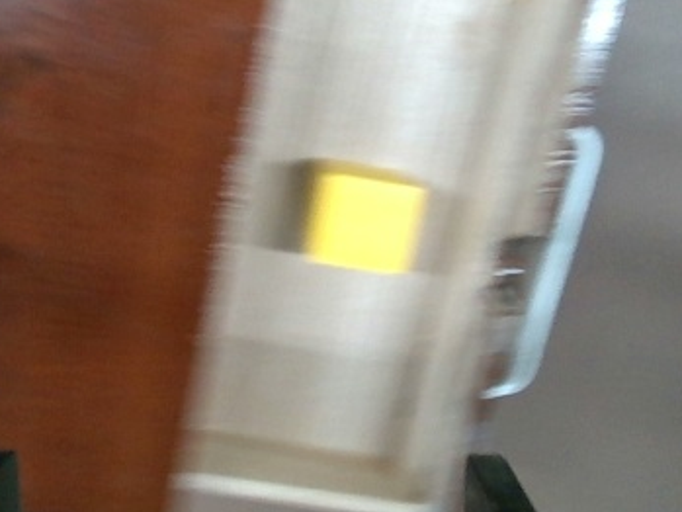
Question: Give the depth of the point at (159, 286) relative to the camera.
A) 0.683 m B) 0.352 m
Answer: B

Question: Can you tell if the point at (335, 421) is more than 0.23 m away from the camera?
A) Yes B) No
Answer: A

Question: Camera distance of the point at (399, 436)?
A) 0.511 m B) 1.100 m
Answer: A

Question: Which has the larger distance to the camera, the point at (544, 34) or the point at (237, 505)?
A) the point at (544, 34) B) the point at (237, 505)
Answer: B

Question: What's the range from the camera to the point at (509, 77)?
A) 0.204 m B) 0.976 m C) 0.446 m D) 0.093 m
Answer: C

Question: Tell me the distance between the camera and the point at (364, 462).
A) 0.265 m B) 0.507 m C) 0.969 m D) 0.138 m
Answer: B

